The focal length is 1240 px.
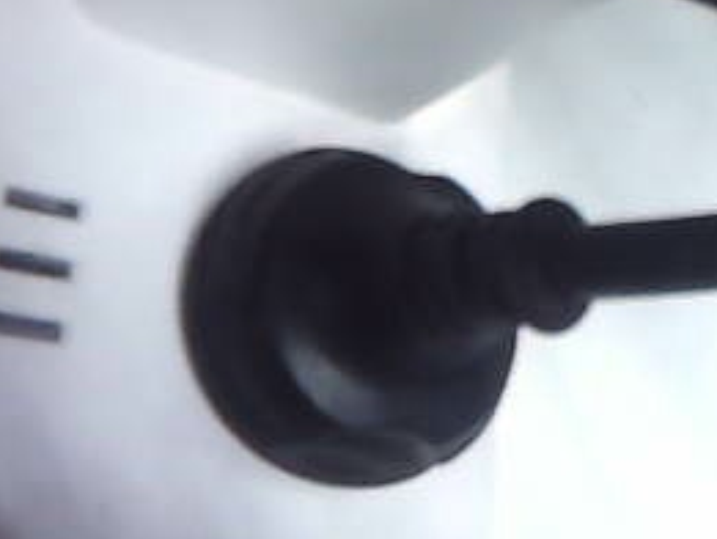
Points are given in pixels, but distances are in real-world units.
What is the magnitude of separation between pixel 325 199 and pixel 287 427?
0.02m

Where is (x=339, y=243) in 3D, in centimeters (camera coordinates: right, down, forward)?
(-0.2, -0.3, 12.7)

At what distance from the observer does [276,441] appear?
0.13 meters

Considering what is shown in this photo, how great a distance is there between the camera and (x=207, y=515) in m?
0.13

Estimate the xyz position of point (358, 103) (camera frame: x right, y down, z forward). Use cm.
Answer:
(0.0, -2.0, 14.8)

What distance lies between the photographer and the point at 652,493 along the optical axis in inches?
7.75

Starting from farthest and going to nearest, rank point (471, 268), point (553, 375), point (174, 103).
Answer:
point (553, 375) → point (174, 103) → point (471, 268)

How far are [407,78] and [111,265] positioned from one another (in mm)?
38

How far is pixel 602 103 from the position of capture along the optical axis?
8.21 inches

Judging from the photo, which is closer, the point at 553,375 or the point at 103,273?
the point at 103,273

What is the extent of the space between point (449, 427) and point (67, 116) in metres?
0.05

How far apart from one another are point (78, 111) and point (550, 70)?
0.311ft

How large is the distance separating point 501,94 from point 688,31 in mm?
72

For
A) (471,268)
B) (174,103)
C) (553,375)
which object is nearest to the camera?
(471,268)

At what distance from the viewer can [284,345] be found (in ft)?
0.41

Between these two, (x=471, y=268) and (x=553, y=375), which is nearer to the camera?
(x=471, y=268)

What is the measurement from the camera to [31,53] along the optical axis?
0.436ft

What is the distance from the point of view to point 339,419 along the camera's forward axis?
126 millimetres

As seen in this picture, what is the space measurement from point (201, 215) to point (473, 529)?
0.05m

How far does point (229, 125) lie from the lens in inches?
5.59

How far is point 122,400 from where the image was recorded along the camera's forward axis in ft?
0.42

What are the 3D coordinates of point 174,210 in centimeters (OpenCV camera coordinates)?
(-2.0, -0.6, 13.6)
